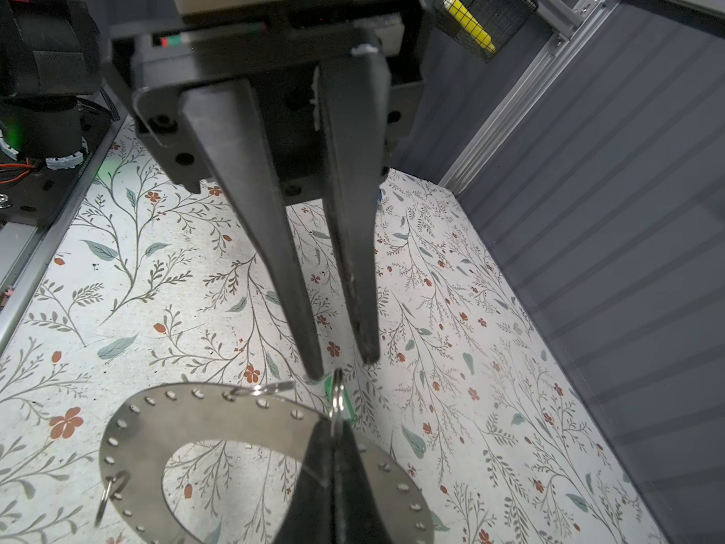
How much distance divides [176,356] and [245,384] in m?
0.07

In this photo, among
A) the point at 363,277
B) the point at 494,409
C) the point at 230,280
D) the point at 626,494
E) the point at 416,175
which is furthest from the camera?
the point at 416,175

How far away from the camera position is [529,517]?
34.7cm

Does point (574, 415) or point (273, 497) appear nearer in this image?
point (273, 497)

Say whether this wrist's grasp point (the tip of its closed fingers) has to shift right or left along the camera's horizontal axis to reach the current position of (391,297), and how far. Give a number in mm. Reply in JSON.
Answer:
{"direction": "right", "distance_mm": 50}

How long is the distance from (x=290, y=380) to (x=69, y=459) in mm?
166

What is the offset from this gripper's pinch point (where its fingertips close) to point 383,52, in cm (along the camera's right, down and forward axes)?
(1.7, -11.7, 0.7)

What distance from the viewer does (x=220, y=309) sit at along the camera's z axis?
11.87 inches

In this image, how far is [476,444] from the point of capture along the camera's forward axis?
1.208 feet

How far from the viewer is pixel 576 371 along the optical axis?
1.905ft

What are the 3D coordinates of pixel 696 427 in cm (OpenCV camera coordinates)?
(44.1, 19.3, 45.7)

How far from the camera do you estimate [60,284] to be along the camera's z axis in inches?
9.40

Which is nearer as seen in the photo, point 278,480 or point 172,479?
point 172,479

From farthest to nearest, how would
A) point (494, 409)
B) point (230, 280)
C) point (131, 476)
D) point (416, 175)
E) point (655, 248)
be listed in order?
point (416, 175) > point (655, 248) > point (494, 409) > point (230, 280) > point (131, 476)

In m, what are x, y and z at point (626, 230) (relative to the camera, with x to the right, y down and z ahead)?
(0.433, -0.065, 0.548)

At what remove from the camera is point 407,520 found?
0.11m

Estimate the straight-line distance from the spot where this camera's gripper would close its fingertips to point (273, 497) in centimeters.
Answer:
19.0

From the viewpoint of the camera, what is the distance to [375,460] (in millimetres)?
103

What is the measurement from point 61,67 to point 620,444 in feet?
2.68

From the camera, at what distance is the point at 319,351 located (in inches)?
3.34

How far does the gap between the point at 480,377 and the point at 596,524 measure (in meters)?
0.18

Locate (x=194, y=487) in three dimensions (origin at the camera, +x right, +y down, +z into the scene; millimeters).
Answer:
(-122, 145, 211)

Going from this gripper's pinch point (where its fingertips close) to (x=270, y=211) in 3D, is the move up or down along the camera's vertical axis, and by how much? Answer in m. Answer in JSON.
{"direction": "up", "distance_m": 0.064}

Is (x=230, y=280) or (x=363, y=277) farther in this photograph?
(x=230, y=280)

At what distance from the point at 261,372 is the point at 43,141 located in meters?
0.30

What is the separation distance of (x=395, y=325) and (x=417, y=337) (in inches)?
1.34

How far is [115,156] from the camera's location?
13.66 inches
